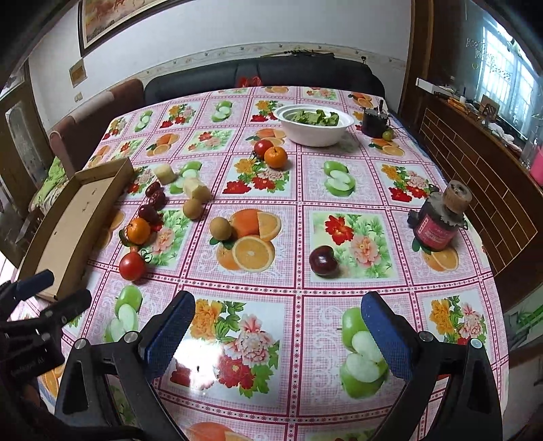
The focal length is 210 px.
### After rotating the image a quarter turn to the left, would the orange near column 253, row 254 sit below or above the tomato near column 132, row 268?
Above.

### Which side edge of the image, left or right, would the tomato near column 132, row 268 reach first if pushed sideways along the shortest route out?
Left.

